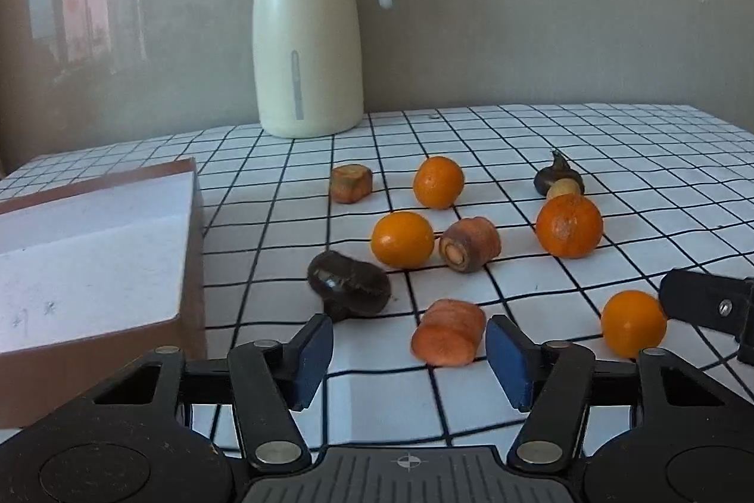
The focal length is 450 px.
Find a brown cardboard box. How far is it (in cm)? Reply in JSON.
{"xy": [112, 258], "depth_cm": 26.1}
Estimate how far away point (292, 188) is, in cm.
37.2
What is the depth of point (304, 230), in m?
0.304
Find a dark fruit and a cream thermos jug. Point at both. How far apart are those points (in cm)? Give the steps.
Dark fruit: pixel (349, 285), depth ≈ 19.9 cm
Cream thermos jug: pixel (309, 31), depth ≈ 44.5 cm
Offset in the image plane ≈ 24.5 cm
Depth offset = 44.5 - 19.9 = 24.6 cm
Straight-line distance = sqrt(offset in the image plane^2 + depth offset^2) = sqrt(24.5^2 + 24.6^2) = 34.7 cm
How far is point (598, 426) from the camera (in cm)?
14.4
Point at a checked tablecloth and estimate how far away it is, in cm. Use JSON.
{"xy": [678, 186], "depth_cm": 35.1}
